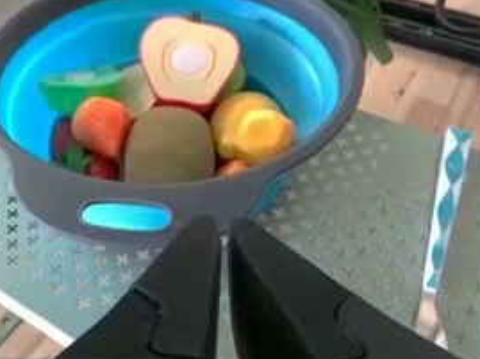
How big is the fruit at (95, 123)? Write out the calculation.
Real size ~ 2.9 cm
Opposite edges: (73, 116), (125, 133)
Size in the image = sqrt((125 - 73)**2 + (133 - 116)**2) = 55 px
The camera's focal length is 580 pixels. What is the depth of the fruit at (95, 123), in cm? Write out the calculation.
Distance = focal length * real size / size in the image = 580 * 2.9 / 55 = 30.6 cm
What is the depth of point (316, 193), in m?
0.328
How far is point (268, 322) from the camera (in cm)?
7.6
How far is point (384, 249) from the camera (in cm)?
29.8
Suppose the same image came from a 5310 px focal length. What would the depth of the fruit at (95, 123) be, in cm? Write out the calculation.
Distance = focal length * real size / size in the image = 5310 * 2.9 / 55 = 280.0 cm
